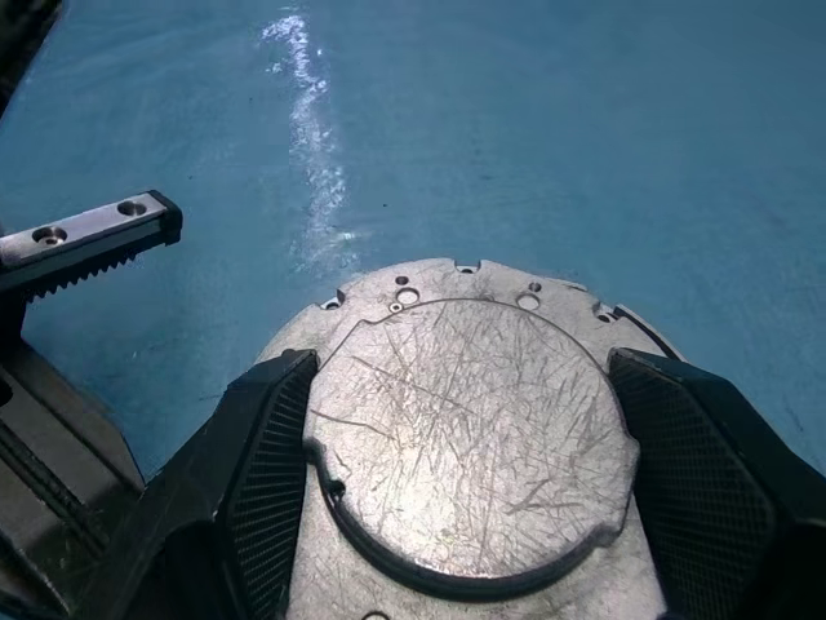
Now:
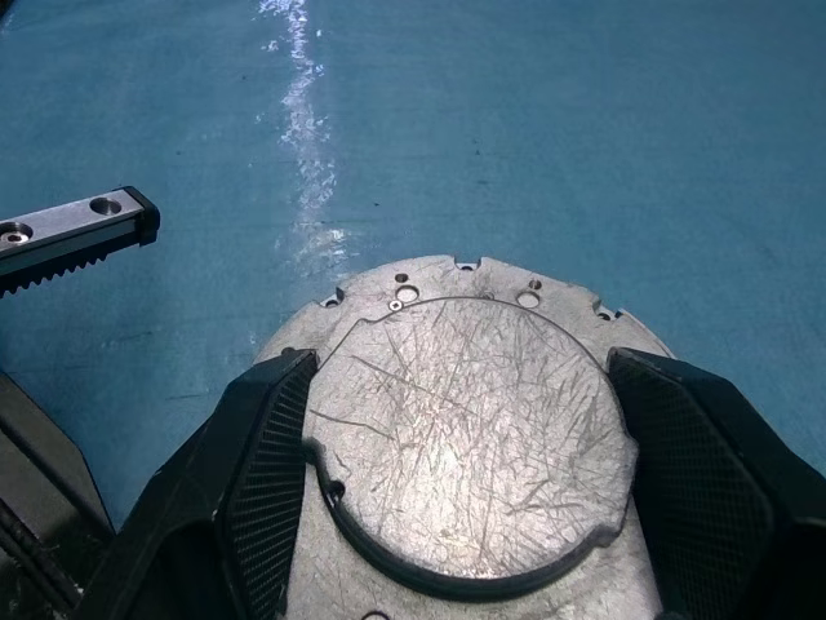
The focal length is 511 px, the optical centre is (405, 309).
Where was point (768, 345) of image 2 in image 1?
[786, 310]
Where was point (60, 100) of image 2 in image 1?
[81, 135]
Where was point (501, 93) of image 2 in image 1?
[499, 93]
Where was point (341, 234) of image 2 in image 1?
[352, 236]
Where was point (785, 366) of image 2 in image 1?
[805, 329]
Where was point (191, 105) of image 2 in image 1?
[203, 129]
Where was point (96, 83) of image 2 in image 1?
[114, 117]
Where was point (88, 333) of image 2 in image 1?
[119, 345]
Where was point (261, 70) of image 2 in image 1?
[267, 92]
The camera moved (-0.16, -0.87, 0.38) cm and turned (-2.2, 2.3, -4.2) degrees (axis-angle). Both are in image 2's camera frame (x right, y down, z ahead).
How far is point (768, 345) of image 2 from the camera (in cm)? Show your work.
Same point in image 1: (786, 310)
Lens distortion: small
Corrected for the turn = (786, 310) rotated by (2.2, -2.3, 4.2) degrees = (755, 317)
Parallax in y = 317 − 345 = -28 px
Pixels from centre = 317 − 309 = 8 px
Depth = (focal length × move down − pixels from centre × move ahead) ÷ parallax = (511 × (-0.87) − 8 × 0.38) ÷ (-28) = (-444.57 − 3.04) ÷ (-28) = -447.61 ÷ (-28) = 16.0 cm
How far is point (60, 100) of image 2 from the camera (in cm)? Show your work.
Same point in image 1: (81, 135)
Lens distortion: small
Corrected for the turn = (81, 135) rotated by (2.2, -2.3, 4.2) degrees = (61, 83)
Parallax in y = 83 − 100 = -17 px
Pixels from centre = 83 − 309 = -226 px
Depth = (focal length × move down − pixels from centre × move ahead) ÷ parallax = (511 × (-0.87) − (-226) × 0.38) ÷ (-17) = (-444.57 − (-85.88)) ÷ (-17) = -358.69 ÷ (-17) = 21.1 cm
